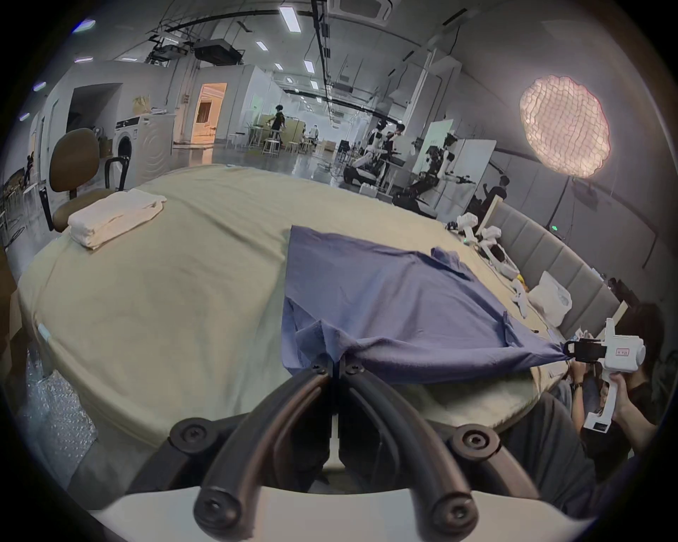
Q: Is the spot at pixel 232,264 at less than 0.6 meters from the camera?
A: yes
Q: Depth estimate for the spot at pixel 231,155, please. Give it in meters. Answer in a sentence.
A: From where the picture was taken, the spot at pixel 231,155 is about 3.81 meters away.
Q: In terms of depth, which comes first from the camera: the spot at pixel 251,162 or the spot at pixel 226,235? Answer in a sentence.
A: Comparing how far the spot at pixel 251,162 and the spot at pixel 226,235 are from the camera, the nearer is the spot at pixel 226,235.
